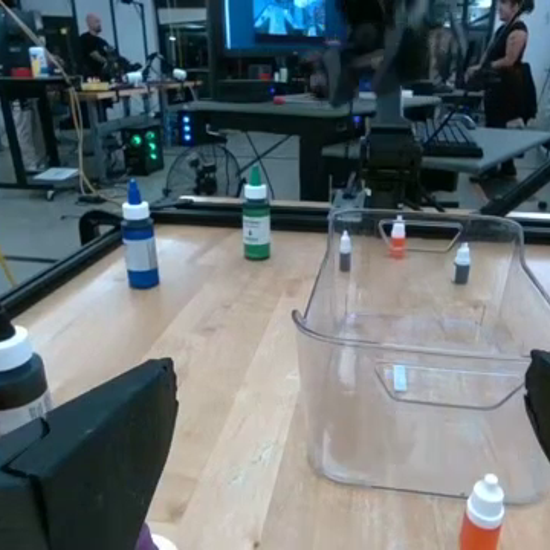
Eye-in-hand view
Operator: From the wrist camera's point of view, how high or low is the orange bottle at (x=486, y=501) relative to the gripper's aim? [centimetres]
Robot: 12.4 down
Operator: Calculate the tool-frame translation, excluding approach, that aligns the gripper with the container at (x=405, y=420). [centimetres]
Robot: 4.8 right, 11.5 down
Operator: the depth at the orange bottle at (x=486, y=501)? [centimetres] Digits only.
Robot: 23.4
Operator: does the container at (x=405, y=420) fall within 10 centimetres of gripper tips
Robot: No
